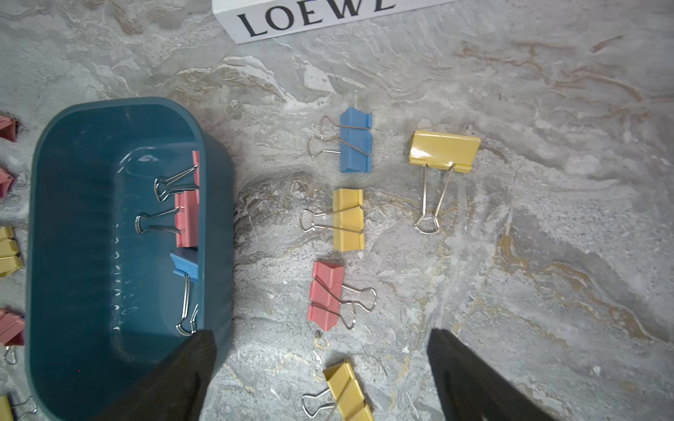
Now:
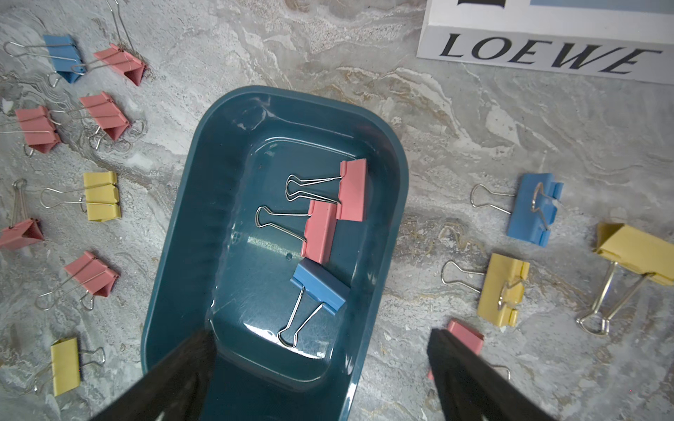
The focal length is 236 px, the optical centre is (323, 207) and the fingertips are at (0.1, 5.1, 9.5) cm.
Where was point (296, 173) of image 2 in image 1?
[160, 175]
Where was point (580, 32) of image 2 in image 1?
out of view
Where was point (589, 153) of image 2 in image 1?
[389, 81]
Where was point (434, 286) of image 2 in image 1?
[297, 237]
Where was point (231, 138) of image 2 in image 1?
[83, 161]
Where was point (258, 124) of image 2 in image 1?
[107, 141]
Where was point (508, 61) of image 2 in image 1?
[304, 25]
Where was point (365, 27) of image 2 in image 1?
[191, 31]
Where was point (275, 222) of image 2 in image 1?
[154, 225]
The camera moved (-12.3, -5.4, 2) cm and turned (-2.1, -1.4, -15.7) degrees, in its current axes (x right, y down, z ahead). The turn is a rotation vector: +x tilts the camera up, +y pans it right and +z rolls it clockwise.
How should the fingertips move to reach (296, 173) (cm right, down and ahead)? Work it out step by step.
Same point in image 1: (160, 175)
Lens distortion: small
With the camera's turn undone = (160, 175) rotated by (2.1, 1.4, 15.7) degrees = (183, 125)
Shift in x = 183 - 296 = -113 px
Pixels from centre = 183 - 323 = -140 px
Depth = (focal length · move right - pixels from centre · move ahead) / shift = (236 · (-12.3) - (-140) · 2) / (-113) = (-2902.8 - (-280)) / (-113) = -2622.8 / (-113) = 23.2 cm
Right of the camera ≈ -2.7 cm
Down from the camera ≈ -3.1 cm
Offset = (right, down, depth) - fingertips = (-2.7, -3.1, 23.2) - (0.1, 5.1, 9.5) = (-2.8, -8.2, 13.7) cm
Between the fingers? no
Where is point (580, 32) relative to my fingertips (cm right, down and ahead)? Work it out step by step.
Same point in image 1: out of view, so can't triangulate
Depth ≈ 16.2 cm
Right of the camera ≈ 17.7 cm
Down from the camera ≈ -11.2 cm
Offset = (right, down, depth) - fingertips = (17.7, -11.2, 16.2) - (0.1, 5.1, 9.5) = (17.6, -16.3, 6.7) cm
Between the fingers? no
